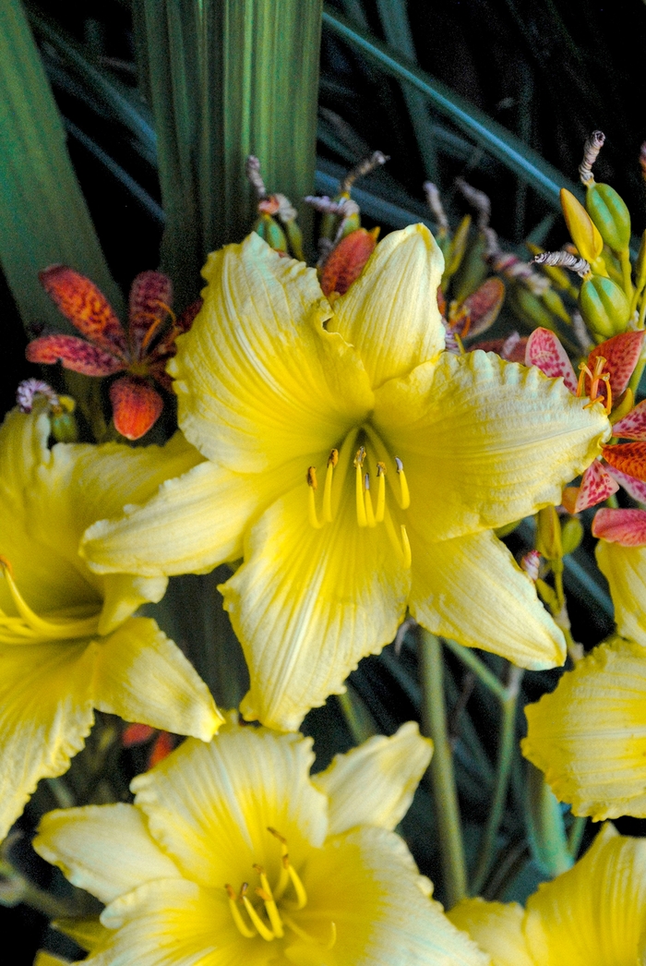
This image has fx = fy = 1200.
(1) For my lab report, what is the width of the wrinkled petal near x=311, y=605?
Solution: 46 mm
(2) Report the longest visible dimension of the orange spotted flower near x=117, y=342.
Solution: 50 mm
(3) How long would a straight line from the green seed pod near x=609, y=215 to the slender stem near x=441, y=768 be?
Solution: 176 mm
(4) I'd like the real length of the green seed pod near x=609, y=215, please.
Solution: 20 mm
